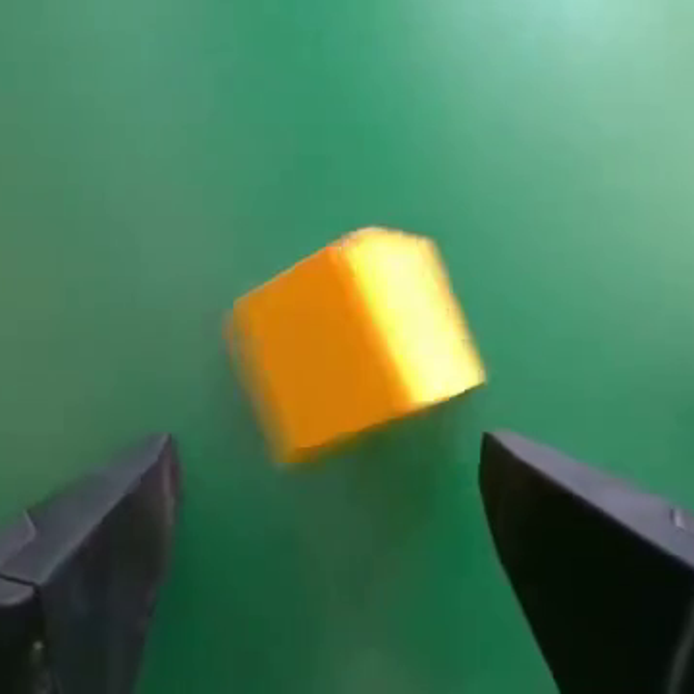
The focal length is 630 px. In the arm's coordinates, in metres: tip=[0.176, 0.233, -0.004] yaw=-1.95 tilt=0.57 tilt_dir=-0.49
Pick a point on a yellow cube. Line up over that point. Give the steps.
Yellow cube: pixel (313, 353)
Going straight down, the gripper lands at: (327, 460)
Error right in the picture ~ -0.004 m
Error up in the picture ~ 0.018 m
Picture right, in the arm's axes = (cos(yaw), sin(yaw)) = (cos(-1.95), sin(-1.95)) = (-0.370, -0.929)
Picture up, in the arm's axes = (-sin(yaw), cos(yaw)) = (0.929, -0.370)
Move = error right * picture right + error up * picture up = -0.004 * (-0.370, -0.929) + 0.018 * (0.929, -0.370) = (0.018, -0.003) m
Goal = tip + move = (0.176, 0.233) + (0.018, -0.003) = (0.194, 0.230) m
Length of the move = sqrt(0.018**2 + (-0.003)**2) = 0.018 m
Lined up to begin with (within 0.02 m)? 0.018 < 0.02, so yes
